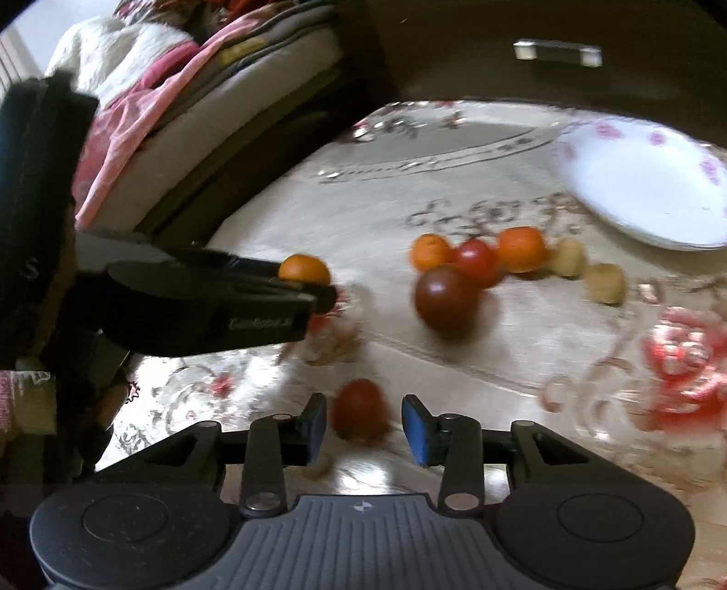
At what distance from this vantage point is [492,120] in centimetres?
32.1

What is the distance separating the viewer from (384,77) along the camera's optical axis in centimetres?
38.8

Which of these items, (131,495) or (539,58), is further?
(539,58)

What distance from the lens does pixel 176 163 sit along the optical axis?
0.270 m

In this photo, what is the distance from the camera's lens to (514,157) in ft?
0.908

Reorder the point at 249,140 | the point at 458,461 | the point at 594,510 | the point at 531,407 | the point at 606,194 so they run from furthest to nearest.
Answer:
the point at 249,140, the point at 606,194, the point at 531,407, the point at 458,461, the point at 594,510

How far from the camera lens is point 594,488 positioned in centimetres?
4.9

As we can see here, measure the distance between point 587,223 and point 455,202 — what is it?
0.355ft

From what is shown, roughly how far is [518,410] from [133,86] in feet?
1.543

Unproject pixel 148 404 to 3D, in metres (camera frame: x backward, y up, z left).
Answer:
(-0.235, -0.090, 0.184)

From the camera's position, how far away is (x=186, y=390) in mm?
232

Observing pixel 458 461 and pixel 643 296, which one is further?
pixel 643 296

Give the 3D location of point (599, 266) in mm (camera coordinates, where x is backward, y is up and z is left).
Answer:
(-164, 19, -139)

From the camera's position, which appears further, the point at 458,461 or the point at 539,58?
the point at 539,58

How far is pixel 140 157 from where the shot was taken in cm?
24.1

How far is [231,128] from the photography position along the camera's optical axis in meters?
0.308

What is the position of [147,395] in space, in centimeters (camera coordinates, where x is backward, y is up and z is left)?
(-24.2, -8.4, 18.9)

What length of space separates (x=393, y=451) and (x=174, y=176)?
0.298 meters

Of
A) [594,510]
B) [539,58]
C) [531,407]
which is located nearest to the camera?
[594,510]

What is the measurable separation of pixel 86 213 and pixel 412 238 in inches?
10.54

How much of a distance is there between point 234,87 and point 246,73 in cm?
2.4

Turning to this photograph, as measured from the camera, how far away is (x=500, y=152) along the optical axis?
0.942 ft

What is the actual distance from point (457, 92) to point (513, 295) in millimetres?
297
